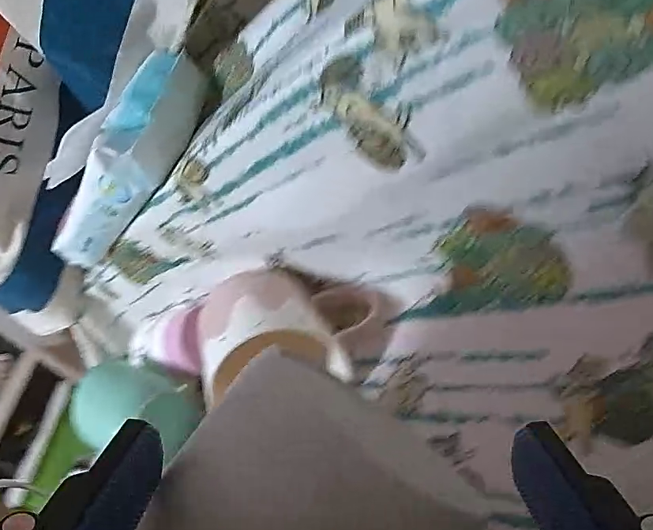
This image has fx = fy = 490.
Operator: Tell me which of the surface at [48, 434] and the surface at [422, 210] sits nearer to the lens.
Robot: The nearer one is the surface at [422, 210].
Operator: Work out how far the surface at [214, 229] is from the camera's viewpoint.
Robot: Close to 313 millimetres.
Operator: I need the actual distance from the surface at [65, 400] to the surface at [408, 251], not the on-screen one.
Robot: Looks like 1364 millimetres.
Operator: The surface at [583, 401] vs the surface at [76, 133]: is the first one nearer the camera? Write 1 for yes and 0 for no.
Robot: 1
